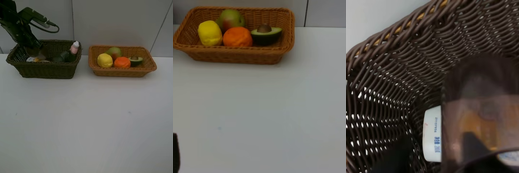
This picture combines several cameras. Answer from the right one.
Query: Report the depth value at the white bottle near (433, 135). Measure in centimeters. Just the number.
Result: 18.3
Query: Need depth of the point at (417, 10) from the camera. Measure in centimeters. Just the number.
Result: 14.8
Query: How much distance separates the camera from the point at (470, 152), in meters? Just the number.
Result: 0.096
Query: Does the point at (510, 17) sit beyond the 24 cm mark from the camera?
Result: nope
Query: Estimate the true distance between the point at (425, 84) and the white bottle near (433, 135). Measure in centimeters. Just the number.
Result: 6.1
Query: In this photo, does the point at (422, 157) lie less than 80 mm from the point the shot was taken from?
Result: nope
